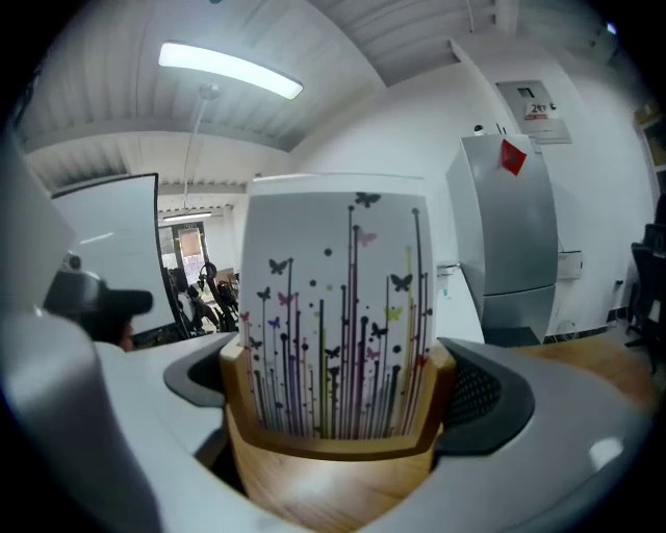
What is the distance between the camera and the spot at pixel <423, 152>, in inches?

It's about 43.0 inches away.

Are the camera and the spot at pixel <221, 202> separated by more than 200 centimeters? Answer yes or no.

yes

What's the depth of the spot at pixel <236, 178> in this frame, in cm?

I'd estimate 263.4 centimeters.

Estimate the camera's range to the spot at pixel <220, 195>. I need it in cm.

It's roughly 269.2 centimeters from the lens.

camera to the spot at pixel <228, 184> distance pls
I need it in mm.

It's roughly 2732 millimeters from the lens.

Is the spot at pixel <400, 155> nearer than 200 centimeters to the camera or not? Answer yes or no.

yes

